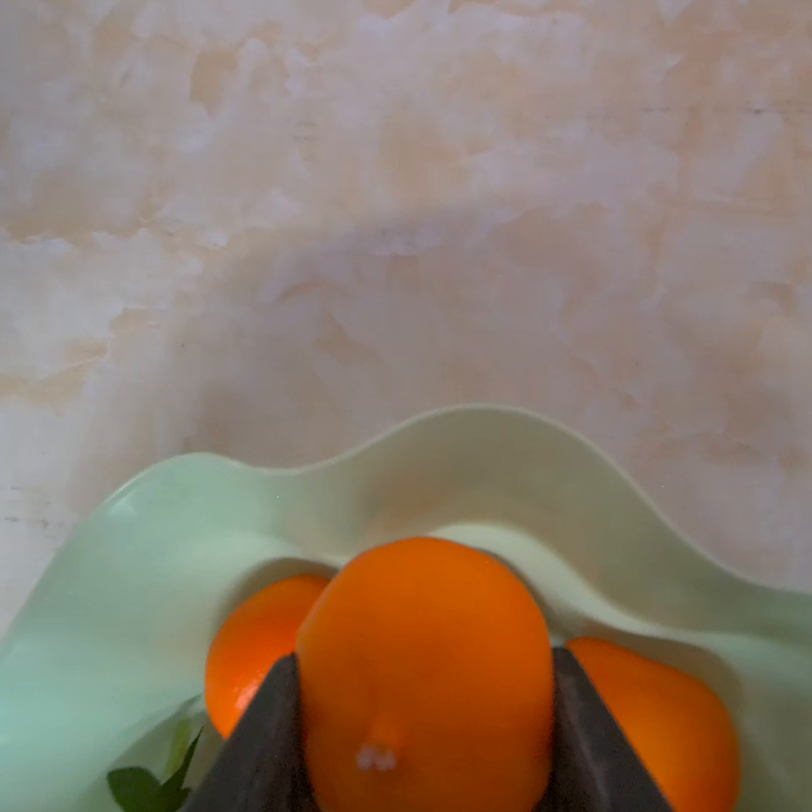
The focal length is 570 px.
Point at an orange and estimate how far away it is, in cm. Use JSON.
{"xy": [426, 666], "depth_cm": 8.2}
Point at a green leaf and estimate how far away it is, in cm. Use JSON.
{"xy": [132, 783], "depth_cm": 14.5}
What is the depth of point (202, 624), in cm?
14.5
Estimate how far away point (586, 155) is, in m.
0.169
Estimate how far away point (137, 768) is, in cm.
14.7
